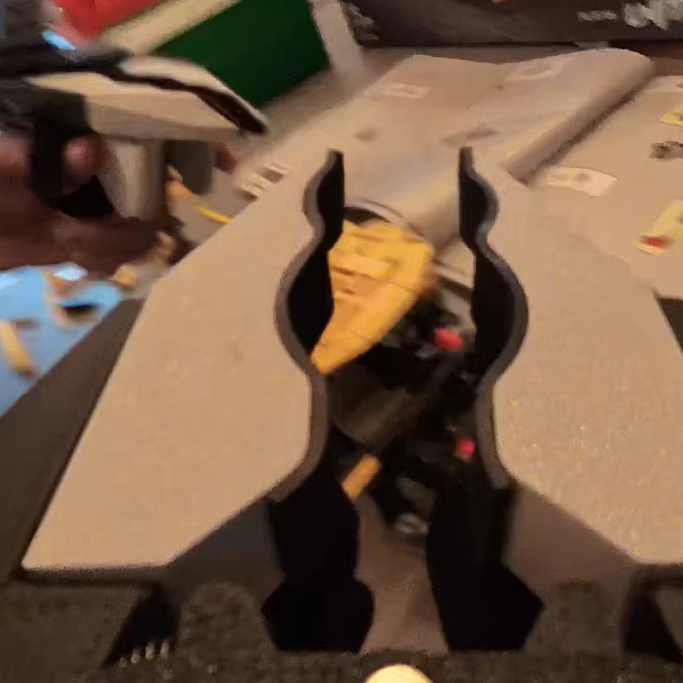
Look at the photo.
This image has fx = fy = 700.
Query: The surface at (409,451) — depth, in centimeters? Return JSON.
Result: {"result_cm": 23.6}
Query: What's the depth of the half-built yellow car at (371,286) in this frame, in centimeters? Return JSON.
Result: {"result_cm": 25.5}
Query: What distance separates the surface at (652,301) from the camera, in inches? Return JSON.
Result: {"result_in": 3.6}
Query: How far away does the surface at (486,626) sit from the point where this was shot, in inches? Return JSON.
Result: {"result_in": 8.6}
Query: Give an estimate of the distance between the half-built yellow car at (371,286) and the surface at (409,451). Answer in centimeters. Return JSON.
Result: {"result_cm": 6.0}
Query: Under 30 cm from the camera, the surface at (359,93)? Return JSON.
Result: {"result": false}
